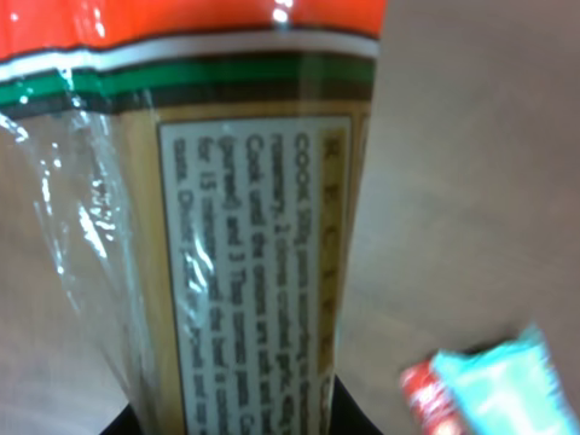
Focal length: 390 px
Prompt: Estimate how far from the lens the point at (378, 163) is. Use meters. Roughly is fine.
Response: 0.35

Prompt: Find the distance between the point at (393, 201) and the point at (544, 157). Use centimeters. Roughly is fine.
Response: 14

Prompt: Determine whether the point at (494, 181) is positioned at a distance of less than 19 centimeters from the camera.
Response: No

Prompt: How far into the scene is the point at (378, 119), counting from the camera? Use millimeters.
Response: 354

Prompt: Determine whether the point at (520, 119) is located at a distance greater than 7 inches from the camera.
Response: Yes

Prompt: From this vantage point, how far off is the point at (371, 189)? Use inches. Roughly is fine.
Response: 14

